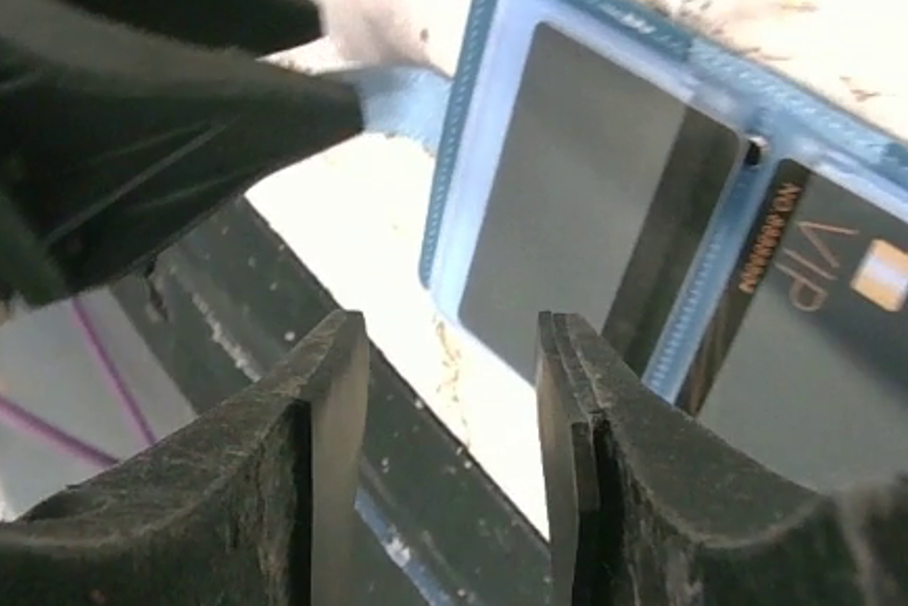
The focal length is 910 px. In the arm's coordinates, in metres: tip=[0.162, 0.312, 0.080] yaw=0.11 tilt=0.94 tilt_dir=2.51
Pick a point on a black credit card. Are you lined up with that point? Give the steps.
Black credit card: pixel (873, 335)
Spot straight below the gripper: (657, 246)
Error right in the image ~ 0.046 m
Error up in the image ~ -0.007 m
Image right, in the arm's axes = (cos(yaw), sin(yaw)) = (cos(0.11), sin(0.11)) = (0.994, 0.110)
Image up, in the arm's axes = (-sin(yaw), cos(yaw)) = (-0.110, 0.994)
Move = error right * image right + error up * image up = 0.046 * (0.994, 0.110) + (-0.007) * (-0.110, 0.994) = (0.046, -0.002) m
Goal = tip + move = (0.162, 0.312) + (0.046, -0.002) = (0.208, 0.310) m
Length of the move = sqrt(0.046**2 + (-0.002)**2) = 0.046 m
Lined up (within 0.02 m)? 0.046 >= 0.02, so no
